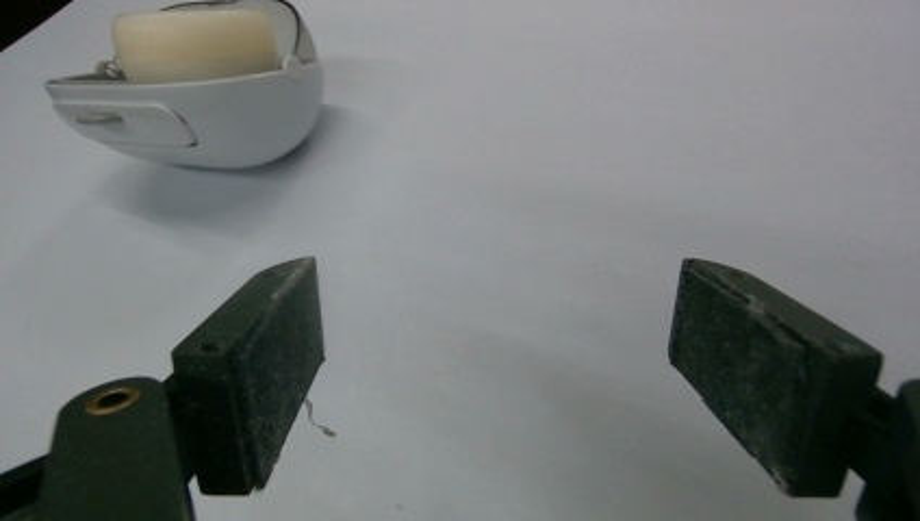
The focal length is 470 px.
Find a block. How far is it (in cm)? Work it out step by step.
Pixel: (196, 44)
Endpoints: (115, 48), (273, 40)
Apparent size = √((273 - 115)² + (48 - 40)²) = 158 px
Real size ≈ 6.5 cm
Distance from the camera = focal length · real size / apparent size = 470 · 6.5 / 158 = 19.3 cm
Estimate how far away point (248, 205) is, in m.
0.229
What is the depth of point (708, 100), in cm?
19.2
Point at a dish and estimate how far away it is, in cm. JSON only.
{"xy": [207, 107], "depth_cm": 18.5}
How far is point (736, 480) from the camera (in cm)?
11.4
